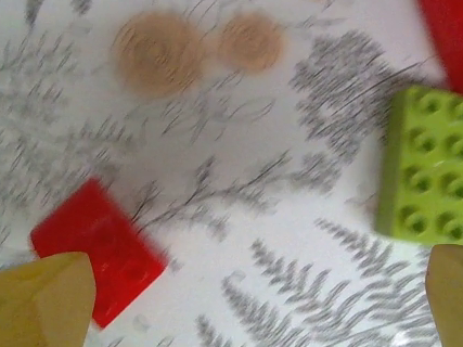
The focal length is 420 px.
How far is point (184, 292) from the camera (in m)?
0.173
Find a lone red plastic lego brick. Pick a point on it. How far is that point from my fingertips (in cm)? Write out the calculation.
Where the fingertips would meet: pixel (260, 270), depth ≈ 9.4 cm
Lone red plastic lego brick: pixel (99, 251), depth ≈ 15.5 cm
Ahead = object depth - fingertip depth = 15.5 - 9.4 = 6.1 cm
Right of the fingertips ≈ -5.8 cm
Down from the fingertips ≈ 1.6 cm
Straight-line distance = sqrt(ahead^2 + right^2 + down^2) = sqrt(6.1^2 + (-5.8)^2 + 1.6^2) = 8.6 cm
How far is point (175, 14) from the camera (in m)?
0.191
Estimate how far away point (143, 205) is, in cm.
17.7
